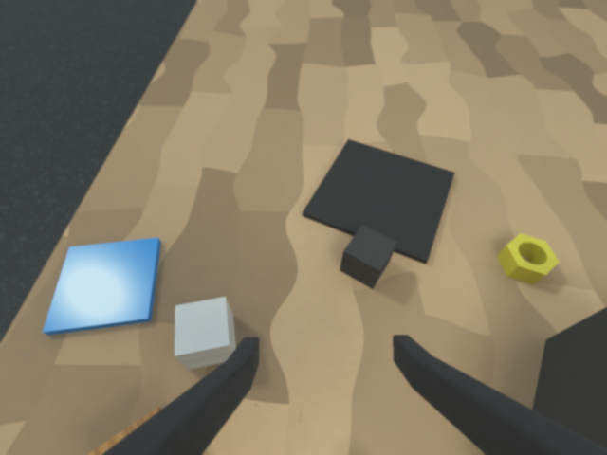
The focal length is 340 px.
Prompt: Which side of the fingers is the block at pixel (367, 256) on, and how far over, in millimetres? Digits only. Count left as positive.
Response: -34

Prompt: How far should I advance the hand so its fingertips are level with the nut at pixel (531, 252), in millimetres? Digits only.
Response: 107

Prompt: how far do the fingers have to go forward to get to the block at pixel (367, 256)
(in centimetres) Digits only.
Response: 7.8

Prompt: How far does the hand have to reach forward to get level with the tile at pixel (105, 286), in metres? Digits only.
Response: 0.086

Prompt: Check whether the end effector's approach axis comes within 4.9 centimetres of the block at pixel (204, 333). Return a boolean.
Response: false

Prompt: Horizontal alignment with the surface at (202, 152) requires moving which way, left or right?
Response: left

